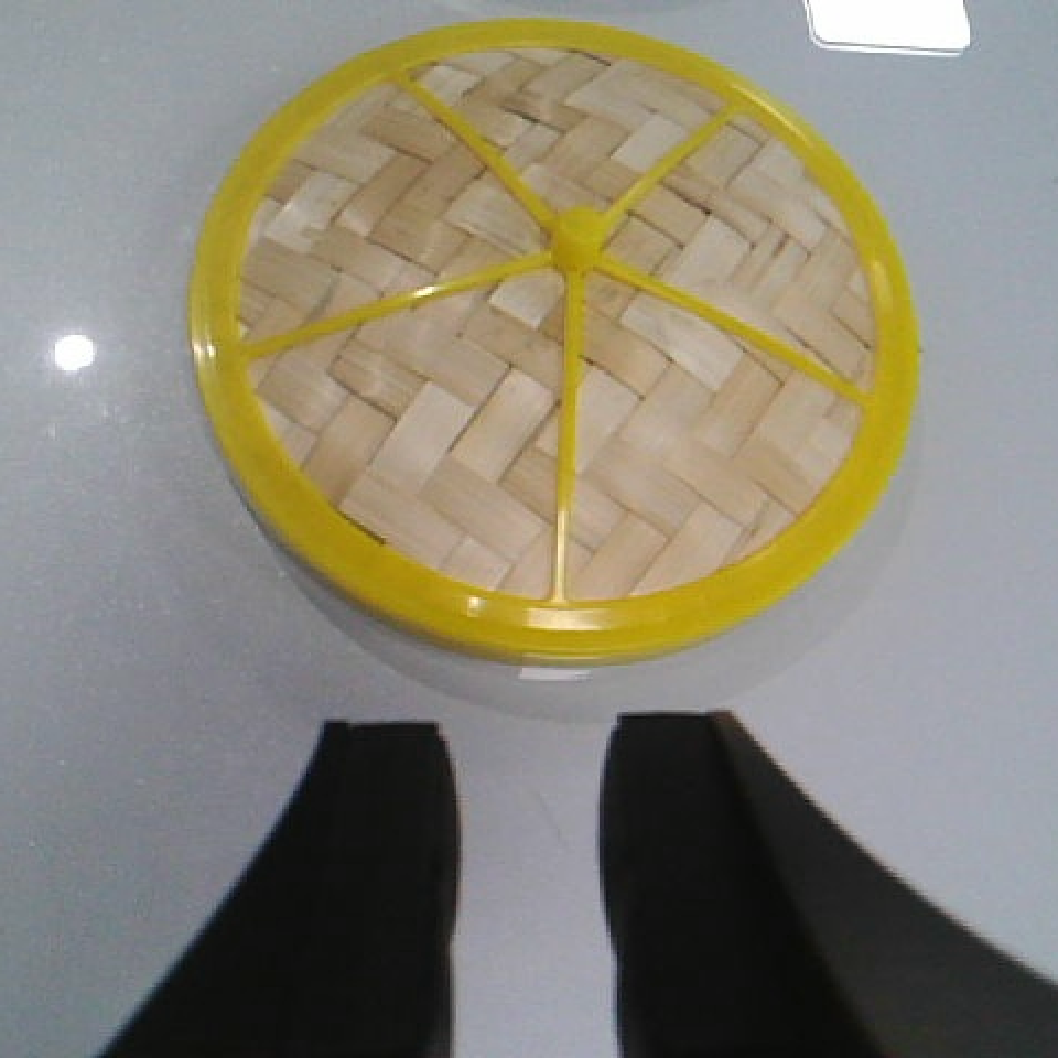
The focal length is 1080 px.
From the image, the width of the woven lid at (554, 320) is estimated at 21 centimeters.
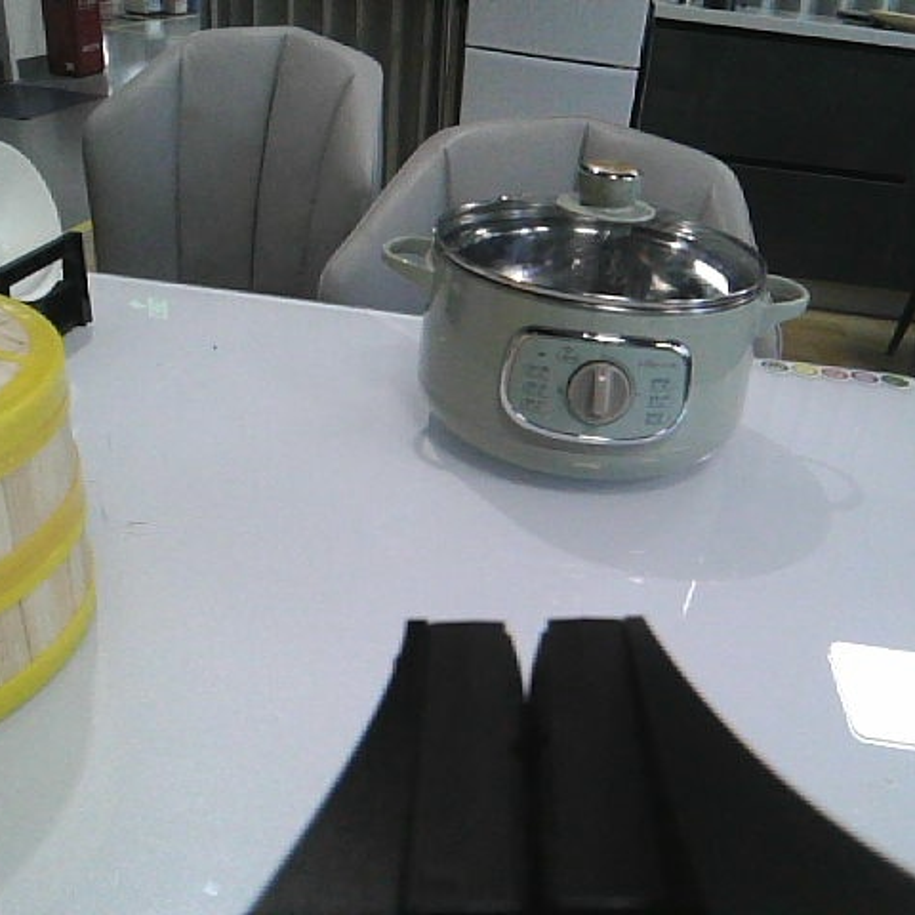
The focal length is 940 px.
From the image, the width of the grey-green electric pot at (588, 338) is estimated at 26 centimeters.
